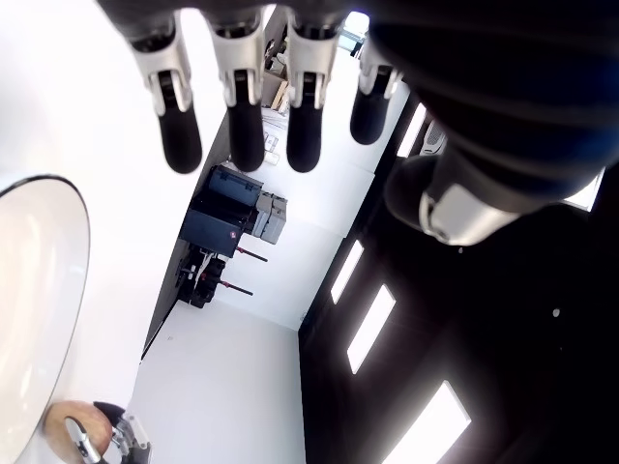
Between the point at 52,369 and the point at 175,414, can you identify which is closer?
the point at 52,369

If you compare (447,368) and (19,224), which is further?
(447,368)

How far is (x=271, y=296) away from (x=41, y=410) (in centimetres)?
518.5

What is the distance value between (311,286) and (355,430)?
219.3cm

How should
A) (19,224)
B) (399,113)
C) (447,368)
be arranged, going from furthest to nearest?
(399,113), (447,368), (19,224)

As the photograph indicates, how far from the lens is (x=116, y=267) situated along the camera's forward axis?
411 millimetres

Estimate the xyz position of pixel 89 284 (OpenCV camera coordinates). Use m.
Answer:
(-0.202, 0.047, 0.331)

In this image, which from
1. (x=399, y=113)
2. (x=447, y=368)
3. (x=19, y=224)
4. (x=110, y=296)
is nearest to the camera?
(x=19, y=224)

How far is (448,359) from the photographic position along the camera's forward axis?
3.103m

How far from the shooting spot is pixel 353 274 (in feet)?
15.999

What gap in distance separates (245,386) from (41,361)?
13.394ft

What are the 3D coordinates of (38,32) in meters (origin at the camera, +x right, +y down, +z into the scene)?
(-0.118, -0.088, 0.122)

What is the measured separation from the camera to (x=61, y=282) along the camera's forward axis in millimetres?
207

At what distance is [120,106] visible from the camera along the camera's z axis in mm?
253

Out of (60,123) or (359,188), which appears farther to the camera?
(359,188)

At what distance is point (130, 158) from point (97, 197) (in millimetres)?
59

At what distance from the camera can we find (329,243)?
5.103 metres

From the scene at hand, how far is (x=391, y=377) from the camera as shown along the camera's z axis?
3533mm

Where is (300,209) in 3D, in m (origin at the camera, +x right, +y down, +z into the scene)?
(-0.085, -0.298, 4.914)

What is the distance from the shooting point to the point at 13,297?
17.7 cm

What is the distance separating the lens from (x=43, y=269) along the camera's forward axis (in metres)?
0.192

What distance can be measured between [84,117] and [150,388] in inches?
143.68

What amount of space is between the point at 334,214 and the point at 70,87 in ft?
15.881
